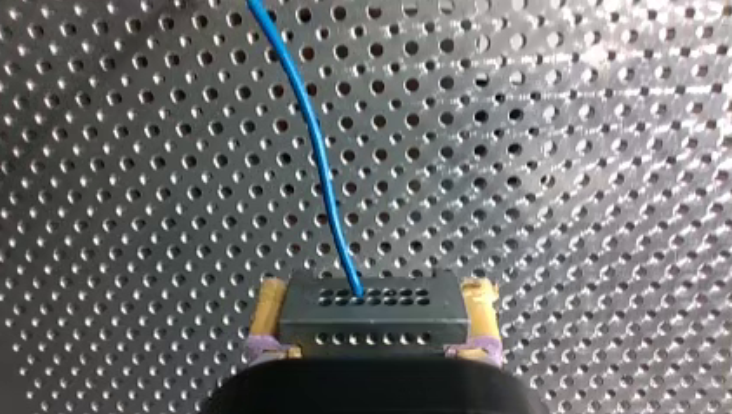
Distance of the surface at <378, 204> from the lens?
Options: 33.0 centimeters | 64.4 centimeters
33.0 centimeters
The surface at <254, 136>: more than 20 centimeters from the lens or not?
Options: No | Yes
Yes
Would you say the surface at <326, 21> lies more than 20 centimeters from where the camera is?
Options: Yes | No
Yes
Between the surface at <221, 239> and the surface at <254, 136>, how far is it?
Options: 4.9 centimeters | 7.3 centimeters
7.3 centimeters
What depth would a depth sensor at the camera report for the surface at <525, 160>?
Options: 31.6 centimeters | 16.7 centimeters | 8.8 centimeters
31.6 centimeters
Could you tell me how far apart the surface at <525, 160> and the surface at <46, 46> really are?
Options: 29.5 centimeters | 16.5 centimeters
29.5 centimeters
